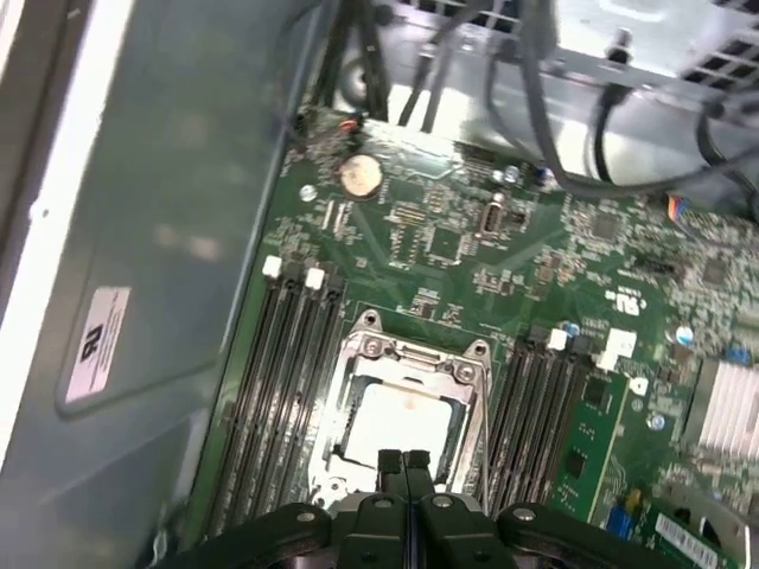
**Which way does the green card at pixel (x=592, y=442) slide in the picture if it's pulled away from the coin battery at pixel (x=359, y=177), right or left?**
right

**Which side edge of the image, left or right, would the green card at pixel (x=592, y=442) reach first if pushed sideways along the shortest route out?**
right

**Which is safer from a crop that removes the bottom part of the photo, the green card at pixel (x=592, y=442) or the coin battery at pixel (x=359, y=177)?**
the coin battery

